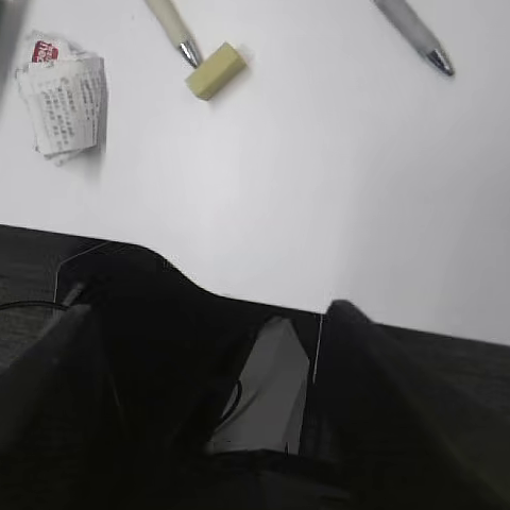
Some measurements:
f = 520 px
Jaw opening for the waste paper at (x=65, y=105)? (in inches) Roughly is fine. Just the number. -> 2
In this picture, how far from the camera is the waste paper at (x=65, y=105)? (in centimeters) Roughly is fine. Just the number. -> 30
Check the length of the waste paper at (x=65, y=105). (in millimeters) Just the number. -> 78
